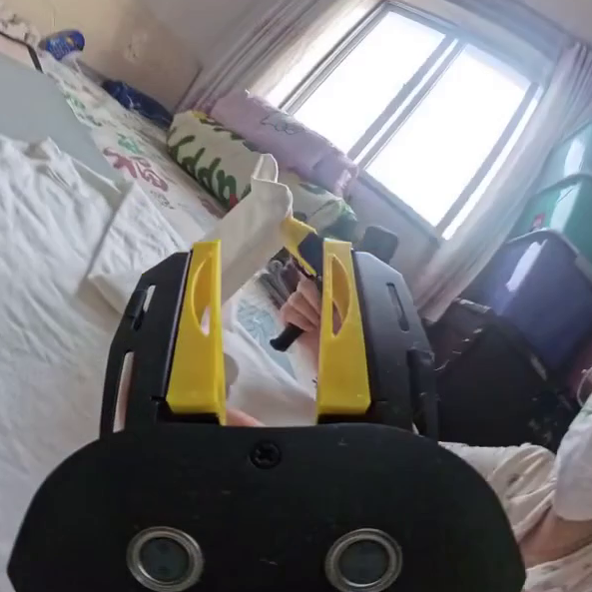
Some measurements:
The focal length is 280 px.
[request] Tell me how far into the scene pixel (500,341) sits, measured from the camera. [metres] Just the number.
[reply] 0.817
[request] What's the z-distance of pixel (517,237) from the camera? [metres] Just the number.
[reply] 1.108
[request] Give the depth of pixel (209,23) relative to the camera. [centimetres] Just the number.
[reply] 151.5
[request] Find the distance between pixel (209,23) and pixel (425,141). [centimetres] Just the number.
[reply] 205.6
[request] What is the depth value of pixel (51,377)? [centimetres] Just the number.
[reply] 15.7
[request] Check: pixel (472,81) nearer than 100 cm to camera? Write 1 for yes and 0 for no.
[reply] 0
